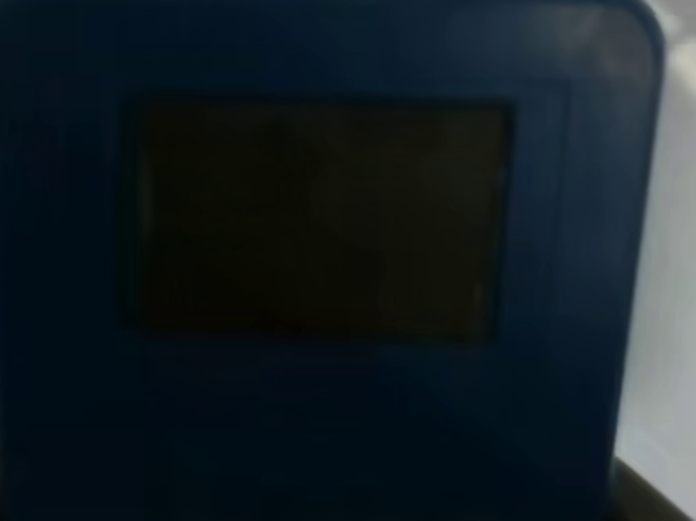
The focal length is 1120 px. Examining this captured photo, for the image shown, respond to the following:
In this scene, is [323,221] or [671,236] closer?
[323,221]

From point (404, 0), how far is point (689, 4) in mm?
41

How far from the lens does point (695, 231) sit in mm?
121

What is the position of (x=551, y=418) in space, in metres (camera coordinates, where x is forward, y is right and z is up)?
(0.096, 0.017, -0.013)

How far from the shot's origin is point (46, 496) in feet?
0.312

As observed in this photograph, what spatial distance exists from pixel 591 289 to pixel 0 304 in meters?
0.048

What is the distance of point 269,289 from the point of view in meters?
0.092

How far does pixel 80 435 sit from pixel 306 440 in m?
0.019

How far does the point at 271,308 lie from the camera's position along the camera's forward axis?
3.62 inches

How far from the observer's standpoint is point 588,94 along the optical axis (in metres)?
0.089

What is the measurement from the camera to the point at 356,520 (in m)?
0.097

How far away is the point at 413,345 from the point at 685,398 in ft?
0.150

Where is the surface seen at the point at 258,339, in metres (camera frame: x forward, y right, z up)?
(0.093, -0.007, -0.007)

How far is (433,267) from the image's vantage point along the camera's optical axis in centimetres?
9.2

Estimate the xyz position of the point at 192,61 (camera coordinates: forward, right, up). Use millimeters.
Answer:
(86, -12, 15)

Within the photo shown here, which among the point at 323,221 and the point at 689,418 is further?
the point at 689,418

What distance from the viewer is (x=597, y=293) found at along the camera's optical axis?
0.094 m

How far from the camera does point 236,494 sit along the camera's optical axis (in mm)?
96

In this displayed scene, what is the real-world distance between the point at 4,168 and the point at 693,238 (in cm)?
7.2

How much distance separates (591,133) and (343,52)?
21mm
